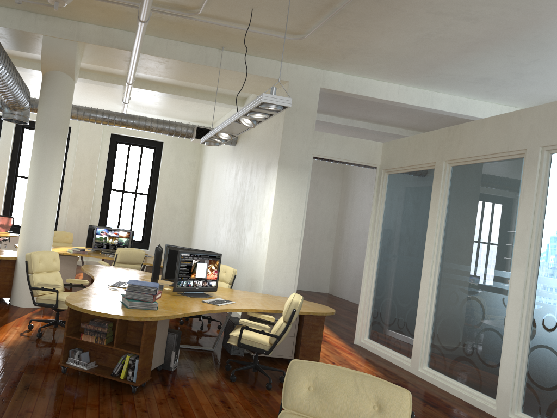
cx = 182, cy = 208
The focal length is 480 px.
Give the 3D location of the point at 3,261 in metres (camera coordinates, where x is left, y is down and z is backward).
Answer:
(2.79, 0.82, -7.54)

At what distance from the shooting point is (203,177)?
13.7 metres

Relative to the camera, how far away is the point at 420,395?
5.66 meters

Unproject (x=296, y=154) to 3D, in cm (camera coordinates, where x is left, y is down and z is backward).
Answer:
(-187, -88, -788)

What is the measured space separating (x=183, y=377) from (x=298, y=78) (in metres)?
5.15

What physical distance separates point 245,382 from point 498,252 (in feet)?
10.8

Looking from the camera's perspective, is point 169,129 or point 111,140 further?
point 111,140

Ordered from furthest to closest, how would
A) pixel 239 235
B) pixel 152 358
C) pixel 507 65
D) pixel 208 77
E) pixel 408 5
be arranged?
pixel 239 235 → pixel 208 77 → pixel 507 65 → pixel 408 5 → pixel 152 358

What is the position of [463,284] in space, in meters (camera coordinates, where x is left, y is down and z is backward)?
(-3.52, 0.95, -6.04)

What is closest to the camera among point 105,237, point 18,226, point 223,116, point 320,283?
point 105,237

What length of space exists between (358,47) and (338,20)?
91 centimetres

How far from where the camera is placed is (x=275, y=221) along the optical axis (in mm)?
7821

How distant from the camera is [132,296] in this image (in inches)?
188

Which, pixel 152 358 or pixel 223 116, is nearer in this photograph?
pixel 152 358

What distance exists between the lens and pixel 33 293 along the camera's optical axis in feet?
19.7

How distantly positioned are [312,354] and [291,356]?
0.28 m

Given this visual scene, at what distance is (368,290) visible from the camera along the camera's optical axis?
7.99 metres

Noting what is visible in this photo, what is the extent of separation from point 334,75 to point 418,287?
3.60 m

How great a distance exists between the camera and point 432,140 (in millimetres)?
6881

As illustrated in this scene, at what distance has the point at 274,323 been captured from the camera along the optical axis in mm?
6211

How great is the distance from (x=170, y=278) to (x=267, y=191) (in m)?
2.50

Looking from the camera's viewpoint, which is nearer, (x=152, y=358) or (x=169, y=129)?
(x=152, y=358)

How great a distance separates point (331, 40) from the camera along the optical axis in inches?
266
